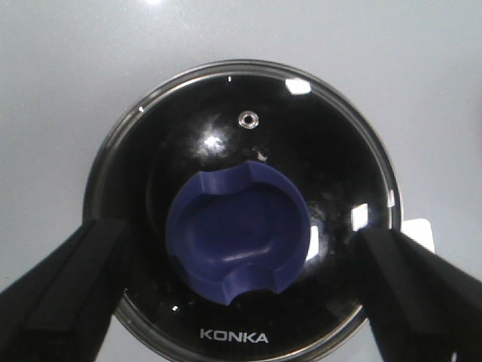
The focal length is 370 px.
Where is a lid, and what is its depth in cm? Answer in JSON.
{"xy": [302, 320], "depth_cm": 19.2}
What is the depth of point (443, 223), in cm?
28.7
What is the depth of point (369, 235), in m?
0.103
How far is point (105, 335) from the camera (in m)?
0.089
